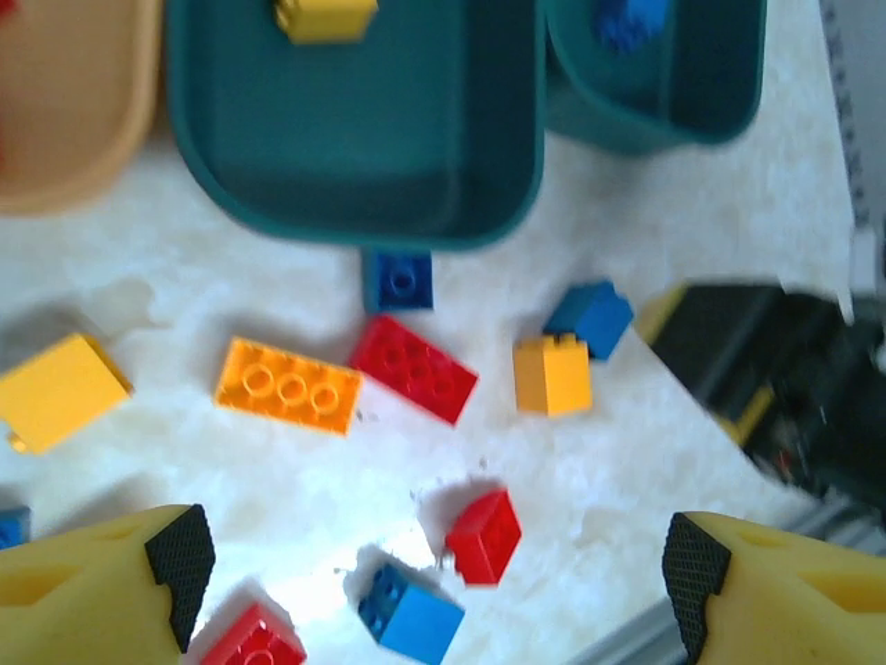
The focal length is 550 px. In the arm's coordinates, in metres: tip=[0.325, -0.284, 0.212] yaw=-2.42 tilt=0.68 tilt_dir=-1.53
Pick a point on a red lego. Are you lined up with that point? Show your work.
Red lego: at (392, 353)
Where the gripper would land, going straight down: (255, 424)
Error right in the image: about 0.064 m
Error up in the image: about 0.036 m
Image right, in the arm's axes = (cos(yaw), sin(yaw)) = (cos(-2.42), sin(-2.42)) = (-0.751, -0.661)
Image up, in the arm's axes = (-sin(yaw), cos(yaw)) = (0.661, -0.751)
Move = error right * image right + error up * image up = 0.064 * (-0.751, -0.661) + 0.036 * (0.661, -0.751) = (-0.024, -0.069) m
New position = tip + move = (0.325, -0.284) + (-0.024, -0.069) = (0.301, -0.353) m
Distance to move = sqrt((-0.024)^2 + (-0.069)^2) = 0.073 m
Lined up (within 0.02 m)? 0.073 >= 0.02, so no
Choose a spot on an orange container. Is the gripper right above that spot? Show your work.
Orange container: at (78, 58)
Where the gripper would land, going straight down: (255, 424)
Error right in the image: about -0.080 m
Error up in the image: about 0.161 m
Image right, in the arm's axes = (cos(yaw), sin(yaw)) = (cos(-2.42), sin(-2.42)) = (-0.751, -0.661)
Image up, in the arm's axes = (-sin(yaw), cos(yaw)) = (0.661, -0.751)
Move = error right * image right + error up * image up = -0.080 * (-0.751, -0.661) + 0.161 * (0.661, -0.751) = (0.167, -0.068) m
New position = tip + move = (0.325, -0.284) + (0.167, -0.068) = (0.492, -0.352) m
Distance to move = sqrt(0.167^2 + (-0.068)^2) = 0.180 m
Lined up (within 0.02 m)? 0.180 >= 0.02, so no
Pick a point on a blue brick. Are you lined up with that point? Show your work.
Blue brick: at (413, 622)
Where the gripper would land, going straight down: (255, 424)
Error right in the image: about 0.073 m
Error up in the image: about -0.097 m
Image right, in the arm's axes = (cos(yaw), sin(yaw)) = (cos(-2.42), sin(-2.42)) = (-0.751, -0.661)
Image up, in the arm's axes = (-sin(yaw), cos(yaw)) = (0.661, -0.751)
Move = error right * image right + error up * image up = 0.073 * (-0.751, -0.661) + (-0.097) * (0.661, -0.751) = (-0.119, 0.025) m
New position = tip + move = (0.325, -0.284) + (-0.119, 0.025) = (0.206, -0.259) m
Distance to move = sqrt((-0.119)^2 + 0.025^2) = 0.122 m
Lined up (within 0.02 m)? 0.122 >= 0.02, so no
